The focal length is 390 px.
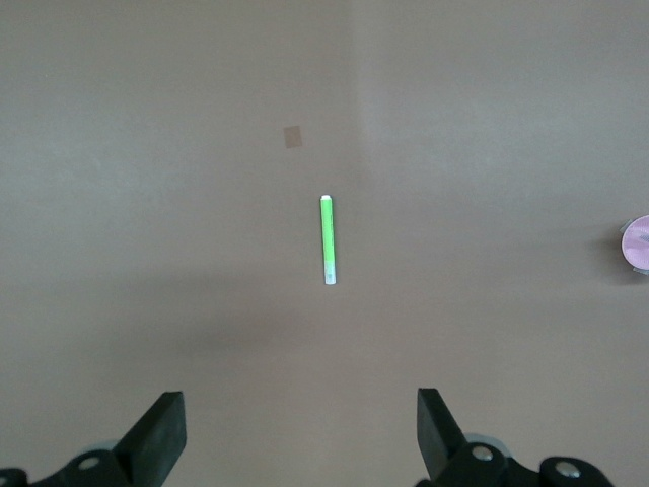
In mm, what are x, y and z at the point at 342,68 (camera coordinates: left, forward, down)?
(-21, 560, -256)

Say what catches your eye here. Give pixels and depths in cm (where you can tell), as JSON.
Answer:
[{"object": "green pen", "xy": [327, 240], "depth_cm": 58.7}, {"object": "holder", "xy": [637, 244]}]

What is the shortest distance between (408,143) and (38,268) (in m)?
0.598

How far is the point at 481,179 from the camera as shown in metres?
0.574

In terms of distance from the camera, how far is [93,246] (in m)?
0.600

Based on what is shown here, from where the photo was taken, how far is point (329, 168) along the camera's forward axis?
578mm

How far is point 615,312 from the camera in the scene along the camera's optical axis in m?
0.594

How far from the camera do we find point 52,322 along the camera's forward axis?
617mm

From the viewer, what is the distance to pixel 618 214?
0.576 m

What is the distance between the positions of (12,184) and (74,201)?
9.7cm

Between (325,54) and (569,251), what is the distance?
462mm

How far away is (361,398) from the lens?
24.40 inches

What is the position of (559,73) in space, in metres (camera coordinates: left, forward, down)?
(-0.329, 0.553, -0.248)

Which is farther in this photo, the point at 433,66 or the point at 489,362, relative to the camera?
the point at 489,362

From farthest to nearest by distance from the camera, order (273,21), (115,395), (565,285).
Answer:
(115,395)
(565,285)
(273,21)

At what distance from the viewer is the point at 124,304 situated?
0.611 metres

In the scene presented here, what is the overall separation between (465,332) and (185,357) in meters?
0.441

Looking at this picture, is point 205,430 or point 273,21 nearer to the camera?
point 273,21
